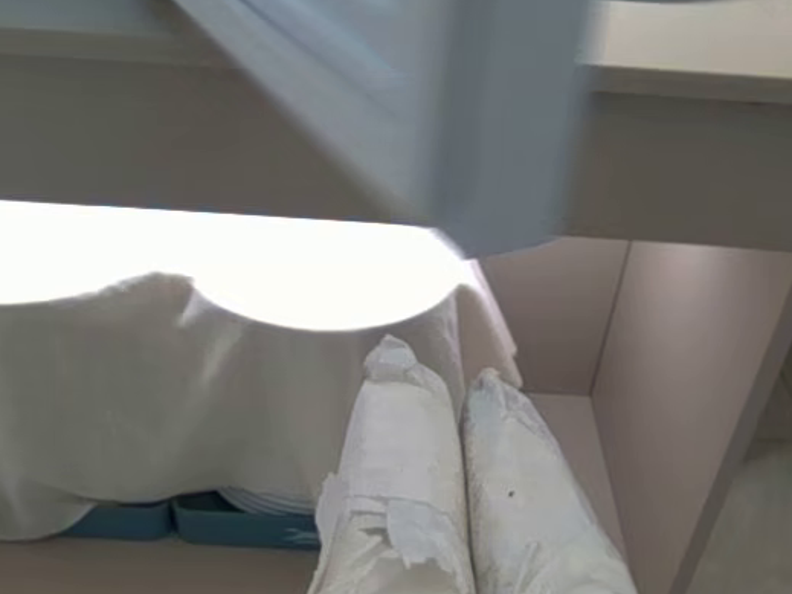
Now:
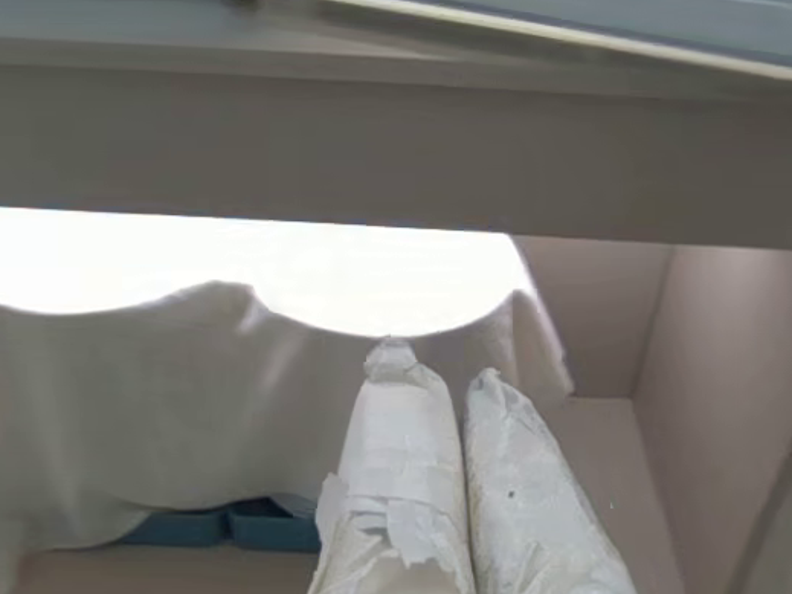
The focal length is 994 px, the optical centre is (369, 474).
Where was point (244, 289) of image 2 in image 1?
[185, 281]
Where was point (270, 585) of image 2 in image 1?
[220, 580]
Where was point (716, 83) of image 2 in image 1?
[639, 75]
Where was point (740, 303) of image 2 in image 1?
[689, 298]
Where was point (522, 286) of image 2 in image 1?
[468, 280]
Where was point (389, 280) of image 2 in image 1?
[334, 273]
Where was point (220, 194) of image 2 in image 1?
[142, 184]
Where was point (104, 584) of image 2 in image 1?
[49, 576]
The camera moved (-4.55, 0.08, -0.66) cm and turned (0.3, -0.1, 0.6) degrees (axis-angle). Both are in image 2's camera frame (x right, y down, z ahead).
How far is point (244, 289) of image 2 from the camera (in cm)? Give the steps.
Match in image 1: (185, 281)
Lens distortion: small
Corrected for the turn = (185, 281) rotated by (-0.3, 0.1, -0.6) degrees = (185, 288)
Disparity in x = 185 - 244 = -59 px
Pixels from centre = 185 - 369 = -184 px
Depth = (focal length · move right - pixels from centre · move ahead) / disparity = (994 · (-4.55) - (-184) · (-0.66)) / (-59) = (-4522.7 - 121.44) / (-59) = -4644.14 / (-59) = 78.7 cm
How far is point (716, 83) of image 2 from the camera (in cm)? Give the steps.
Match in image 1: (639, 75)
Lens distortion: small
Corrected for the turn = (639, 75) rotated by (-0.3, 0.1, -0.6) degrees = (636, 78)
Disparity in x = 636 - 716 = -80 px
Pixels from centre = 636 - 369 = 267 px
Depth = (focal length · move right - pixels from centre · move ahead) / disparity = (994 · (-4.55) - 267 · (-0.66)) / (-80) = (-4522.7 - (-176.22)) / (-80) = -4346.48 / (-80) = 54.3 cm
